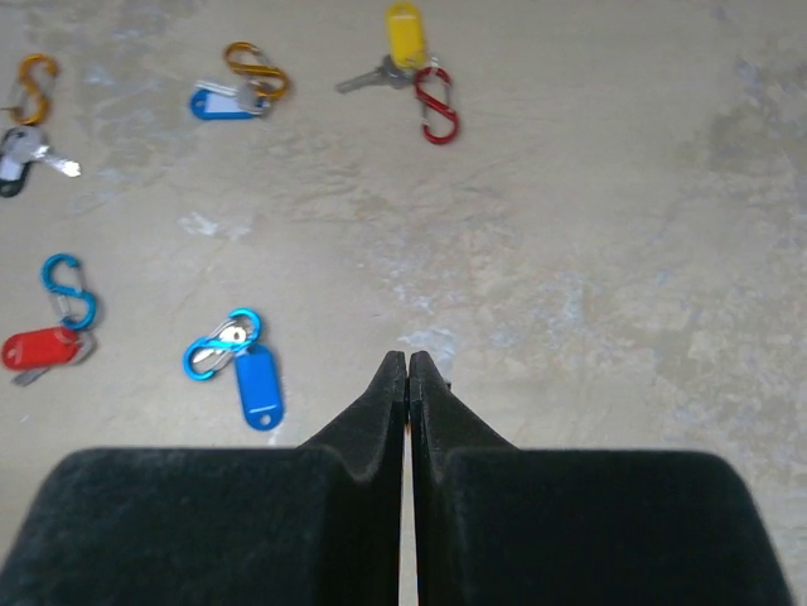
From the viewpoint of someone looking back toward the camera, is the orange S-clip at 261,70 right of the red S-clip at 430,104?
yes

If a crop box centered on the red S-clip at 430,104 were slid until it was centered on the orange S-clip at 261,70, would it slide left or right?
left

Which way, left or right in the image, would the yellow-tagged key at 405,25 be shoved if the blue-tagged key at 256,371 were pushed straight into it?
right

Sweeping a sheet leftward across the whole view, which ends up covered last: the blue-tagged key at 256,371 or the yellow-tagged key at 405,25?
the blue-tagged key

